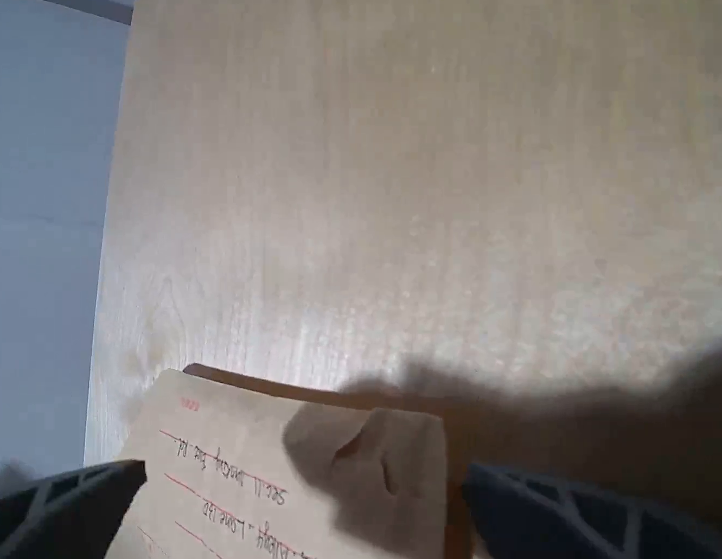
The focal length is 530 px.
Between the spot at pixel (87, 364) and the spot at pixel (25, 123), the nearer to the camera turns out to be the spot at pixel (25, 123).
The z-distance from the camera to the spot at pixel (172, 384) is 21.8 cm.
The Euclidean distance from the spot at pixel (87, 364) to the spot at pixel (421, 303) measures 147.5 cm.
